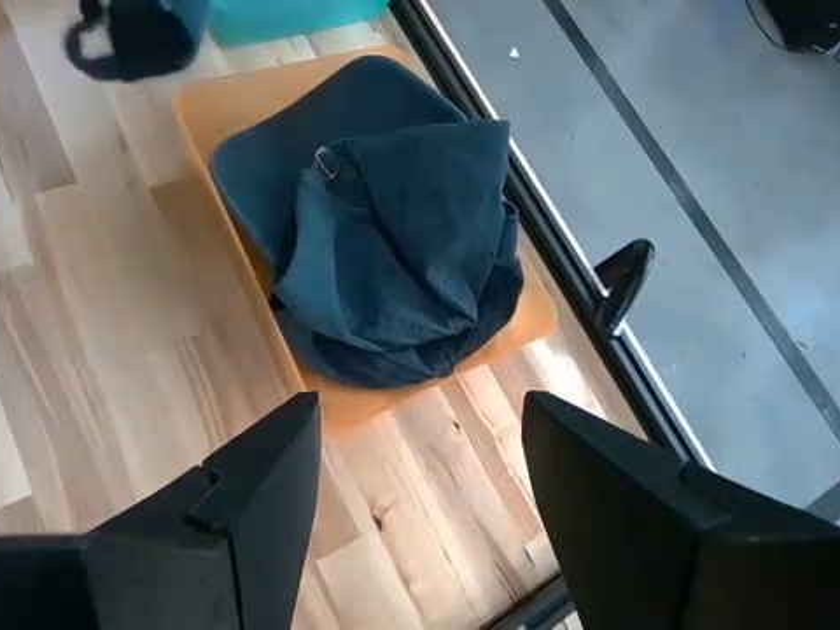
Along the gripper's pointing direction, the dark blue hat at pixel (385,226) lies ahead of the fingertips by 300 millimeters.
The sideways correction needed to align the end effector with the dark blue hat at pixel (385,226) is 6 millimeters left.
